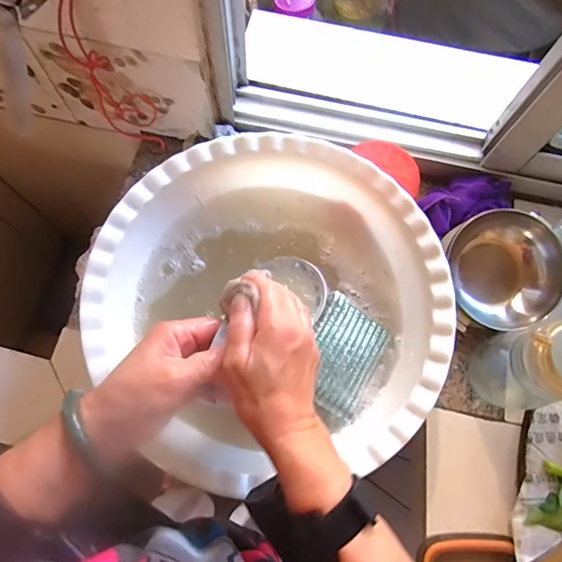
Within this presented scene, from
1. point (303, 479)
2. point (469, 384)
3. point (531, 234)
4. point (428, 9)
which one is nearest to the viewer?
point (303, 479)

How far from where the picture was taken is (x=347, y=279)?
1.681ft

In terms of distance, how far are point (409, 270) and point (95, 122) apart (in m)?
0.518

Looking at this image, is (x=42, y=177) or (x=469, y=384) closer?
(x=469, y=384)

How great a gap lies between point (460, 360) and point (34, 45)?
26.43 inches

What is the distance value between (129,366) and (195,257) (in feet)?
0.739

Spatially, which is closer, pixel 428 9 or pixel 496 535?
pixel 496 535

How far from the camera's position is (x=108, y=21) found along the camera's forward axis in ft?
1.521

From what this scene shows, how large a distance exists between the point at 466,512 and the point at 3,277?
1058 millimetres

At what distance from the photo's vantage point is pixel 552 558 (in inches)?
18.21

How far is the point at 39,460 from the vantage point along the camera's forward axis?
0.948 feet

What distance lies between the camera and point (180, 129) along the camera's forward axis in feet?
2.032

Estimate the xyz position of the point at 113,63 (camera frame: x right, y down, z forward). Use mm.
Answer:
(-207, -268, 524)

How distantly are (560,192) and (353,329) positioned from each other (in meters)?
0.398

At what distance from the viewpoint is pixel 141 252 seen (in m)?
0.505

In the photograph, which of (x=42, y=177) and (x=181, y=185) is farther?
(x=42, y=177)

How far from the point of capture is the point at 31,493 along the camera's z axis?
0.922 feet

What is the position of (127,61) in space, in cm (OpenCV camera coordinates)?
(-18.8, -26.8, 51.9)

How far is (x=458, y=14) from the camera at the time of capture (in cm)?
123.9

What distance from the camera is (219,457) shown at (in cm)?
39.8

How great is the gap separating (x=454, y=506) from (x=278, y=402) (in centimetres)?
33.5

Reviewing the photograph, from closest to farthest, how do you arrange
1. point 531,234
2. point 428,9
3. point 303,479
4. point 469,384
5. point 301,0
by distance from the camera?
point 303,479
point 531,234
point 469,384
point 301,0
point 428,9

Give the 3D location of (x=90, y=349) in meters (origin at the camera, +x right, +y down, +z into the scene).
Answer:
(-0.182, 0.066, 0.407)
